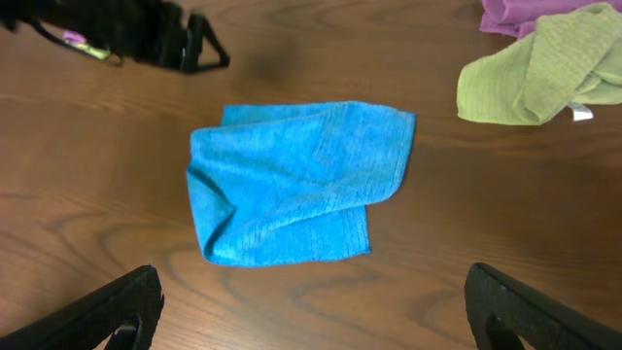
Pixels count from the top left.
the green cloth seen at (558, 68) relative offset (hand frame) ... Right 12 inches, up 1 inch, forward 13 inches.
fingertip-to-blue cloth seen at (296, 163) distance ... 14 inches.
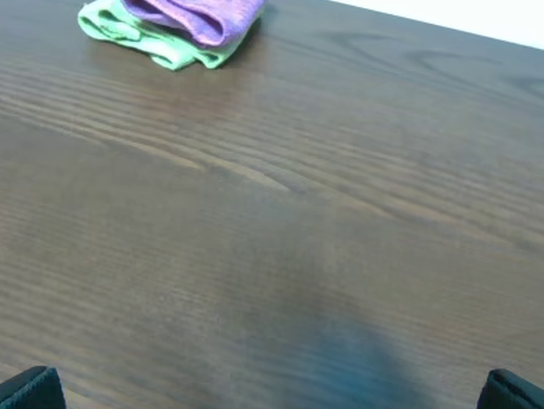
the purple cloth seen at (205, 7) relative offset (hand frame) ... Left 2 inches, up 3 inches, forward 13 inches.
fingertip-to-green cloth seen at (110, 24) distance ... 15 inches.
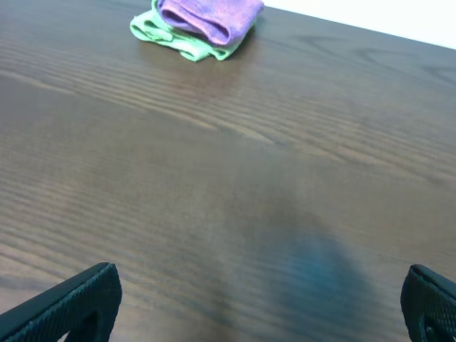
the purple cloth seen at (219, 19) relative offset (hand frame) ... Left 2 inches, up 3 inches, forward 14 inches.
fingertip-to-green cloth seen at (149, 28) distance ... 16 inches.
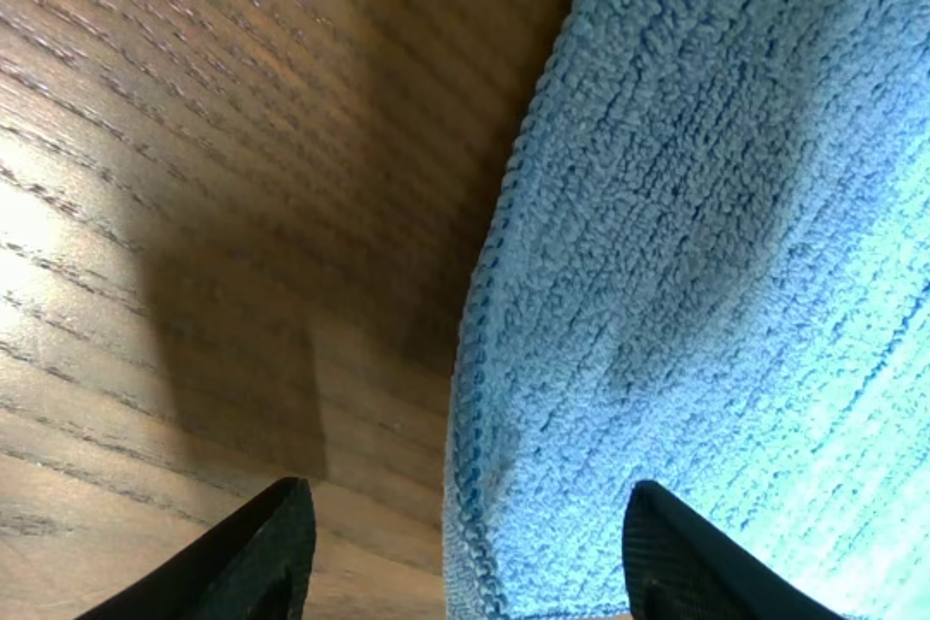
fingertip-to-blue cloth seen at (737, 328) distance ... 3 inches.
